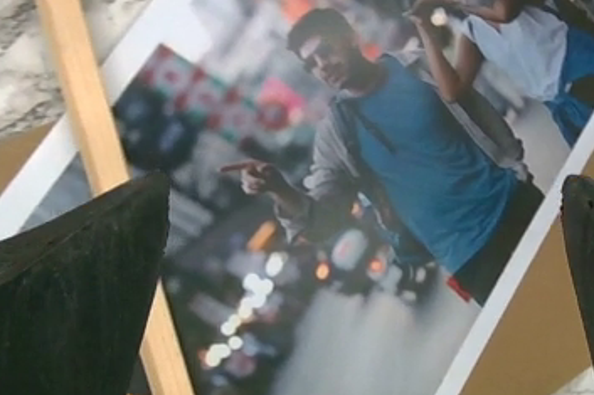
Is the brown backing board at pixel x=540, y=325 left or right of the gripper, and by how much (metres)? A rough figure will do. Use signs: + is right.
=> 0.11
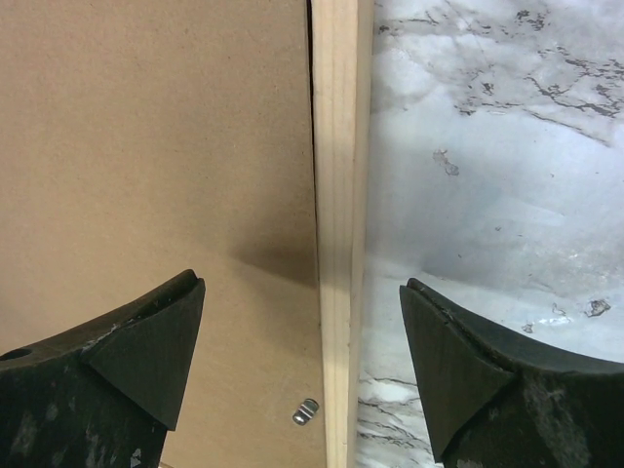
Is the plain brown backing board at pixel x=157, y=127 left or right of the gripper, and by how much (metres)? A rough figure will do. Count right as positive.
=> -0.06
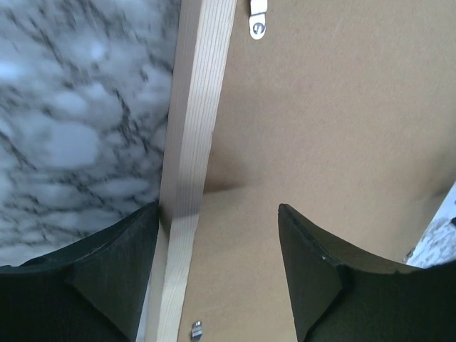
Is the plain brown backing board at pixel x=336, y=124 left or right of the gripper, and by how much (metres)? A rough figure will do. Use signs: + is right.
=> 0.07
